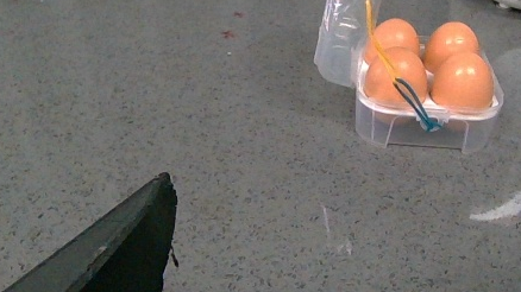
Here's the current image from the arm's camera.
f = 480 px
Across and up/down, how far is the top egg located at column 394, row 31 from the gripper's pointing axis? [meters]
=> Right by 0.041 meters and down by 0.065 meters.
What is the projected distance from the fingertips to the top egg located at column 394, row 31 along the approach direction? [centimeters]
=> 24.2 centimeters.
